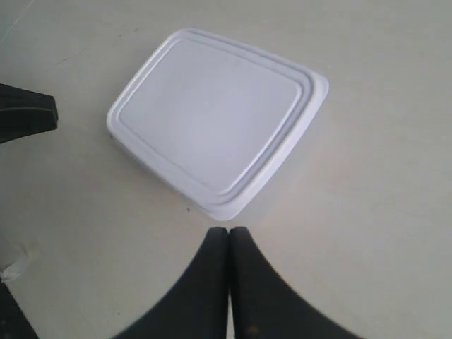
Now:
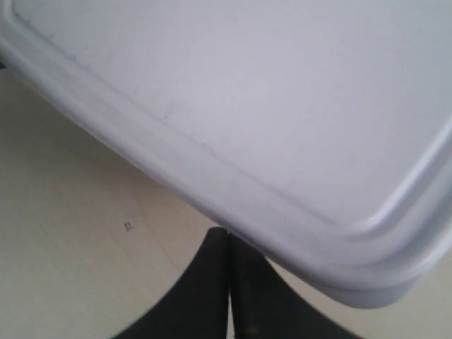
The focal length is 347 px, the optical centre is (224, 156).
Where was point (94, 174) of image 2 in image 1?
[169, 189]
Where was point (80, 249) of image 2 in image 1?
[165, 227]
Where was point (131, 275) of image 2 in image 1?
[191, 233]
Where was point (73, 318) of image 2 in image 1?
[163, 261]
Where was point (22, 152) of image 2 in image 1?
[131, 187]
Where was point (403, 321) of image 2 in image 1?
[326, 222]
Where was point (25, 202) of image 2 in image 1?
[134, 211]
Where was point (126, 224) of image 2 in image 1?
[187, 209]
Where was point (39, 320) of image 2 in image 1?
[146, 267]
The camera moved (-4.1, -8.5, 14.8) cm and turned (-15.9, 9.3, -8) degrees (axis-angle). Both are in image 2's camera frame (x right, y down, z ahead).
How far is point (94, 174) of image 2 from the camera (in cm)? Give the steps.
Same point in image 1: (169, 189)
Lens distortion: small
Without the rotation = (169, 189) rotated by (15.9, -9.3, 8) degrees = (110, 79)
Disparity in y = 79 - 174 = -95 px
Pixels from centre = 79 - 156 = -77 px
Depth = (focal length · move down - pixels from centre · move ahead) / disparity = (347 · (-8.5) - (-77) · 14.8) / (-95) = (-2949.5 - (-1139.6)) / (-95) = -1809.9 / (-95) = 19.1 cm
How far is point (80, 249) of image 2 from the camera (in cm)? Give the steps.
Same point in image 1: (165, 227)
Lens distortion: small
Without the rotation = (165, 227) rotated by (15.9, -9.3, 8) degrees = (103, 118)
Disparity in y = 118 - 249 = -131 px
Pixels from centre = 118 - 156 = -38 px
Depth = (focal length · move down - pixels from centre · move ahead) / disparity = (347 · (-8.5) - (-38) · 14.8) / (-131) = (-2949.5 - (-562.4)) / (-131) = -2387.1 / (-131) = 18.2 cm
